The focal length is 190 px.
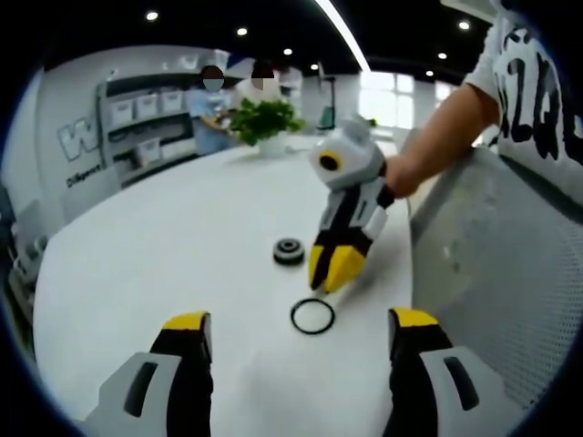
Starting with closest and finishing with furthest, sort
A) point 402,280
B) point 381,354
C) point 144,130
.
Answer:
point 381,354
point 402,280
point 144,130

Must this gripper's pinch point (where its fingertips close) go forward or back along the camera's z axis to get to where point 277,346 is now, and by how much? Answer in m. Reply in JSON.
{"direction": "forward", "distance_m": 0.038}

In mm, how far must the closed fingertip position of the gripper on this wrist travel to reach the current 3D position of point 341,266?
73

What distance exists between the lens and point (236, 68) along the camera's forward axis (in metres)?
2.587

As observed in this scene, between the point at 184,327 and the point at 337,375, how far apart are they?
130mm

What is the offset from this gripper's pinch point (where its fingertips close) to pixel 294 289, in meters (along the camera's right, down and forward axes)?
(-0.005, 0.020, 0.101)

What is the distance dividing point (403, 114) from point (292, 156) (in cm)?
438.2

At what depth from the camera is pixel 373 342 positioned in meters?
0.149

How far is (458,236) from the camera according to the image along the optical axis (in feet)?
0.709

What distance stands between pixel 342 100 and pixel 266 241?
5.036 metres

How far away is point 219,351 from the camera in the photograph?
0.471 feet

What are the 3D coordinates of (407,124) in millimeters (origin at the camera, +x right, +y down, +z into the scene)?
(2691, -2380, 3651)

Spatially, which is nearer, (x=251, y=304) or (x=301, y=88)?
(x=251, y=304)

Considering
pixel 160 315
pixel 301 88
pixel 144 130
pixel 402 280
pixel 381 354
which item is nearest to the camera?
pixel 381 354

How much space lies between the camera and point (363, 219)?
0.601 ft

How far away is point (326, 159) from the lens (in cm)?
20.6

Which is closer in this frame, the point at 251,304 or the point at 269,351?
the point at 269,351

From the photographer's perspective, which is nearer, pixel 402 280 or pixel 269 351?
pixel 269 351

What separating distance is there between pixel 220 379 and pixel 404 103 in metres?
5.243

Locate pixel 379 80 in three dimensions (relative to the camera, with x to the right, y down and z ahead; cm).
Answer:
(205.8, -351.4, 348.0)

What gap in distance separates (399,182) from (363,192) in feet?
0.202

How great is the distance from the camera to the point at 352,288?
21.3 centimetres

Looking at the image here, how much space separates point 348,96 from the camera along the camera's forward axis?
13.023 ft

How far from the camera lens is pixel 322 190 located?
482 mm

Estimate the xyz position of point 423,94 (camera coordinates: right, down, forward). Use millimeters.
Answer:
(3062, -3103, 3116)

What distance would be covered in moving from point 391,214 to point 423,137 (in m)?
0.182

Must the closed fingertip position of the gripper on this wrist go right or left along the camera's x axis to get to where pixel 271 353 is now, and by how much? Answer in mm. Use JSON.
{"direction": "left", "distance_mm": 25}
